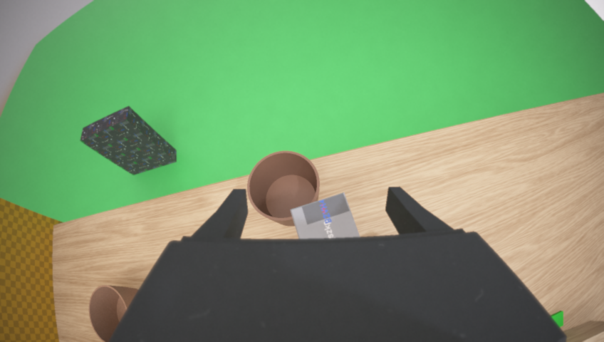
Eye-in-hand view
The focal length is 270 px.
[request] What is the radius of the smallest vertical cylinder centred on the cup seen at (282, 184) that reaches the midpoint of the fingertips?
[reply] approx. 5.7 centimeters
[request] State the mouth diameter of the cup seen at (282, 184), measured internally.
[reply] approx. 6.1 centimeters
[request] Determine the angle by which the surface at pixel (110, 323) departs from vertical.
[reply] approx. 3 deg
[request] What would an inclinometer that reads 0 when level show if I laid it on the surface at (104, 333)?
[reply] approx. 89 deg
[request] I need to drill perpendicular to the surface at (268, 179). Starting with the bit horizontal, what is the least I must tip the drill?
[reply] approx. 5 deg
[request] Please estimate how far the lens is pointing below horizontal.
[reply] approx. 67 deg
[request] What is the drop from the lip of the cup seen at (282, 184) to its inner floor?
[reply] approx. 4.6 centimeters
